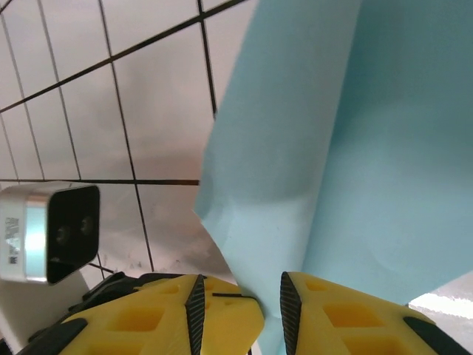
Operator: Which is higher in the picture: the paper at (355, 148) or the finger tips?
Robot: The paper at (355, 148)
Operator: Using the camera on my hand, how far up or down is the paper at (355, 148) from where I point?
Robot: 25 millimetres up
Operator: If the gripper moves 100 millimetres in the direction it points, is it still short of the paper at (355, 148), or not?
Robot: No
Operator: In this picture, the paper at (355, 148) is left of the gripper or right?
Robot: Right
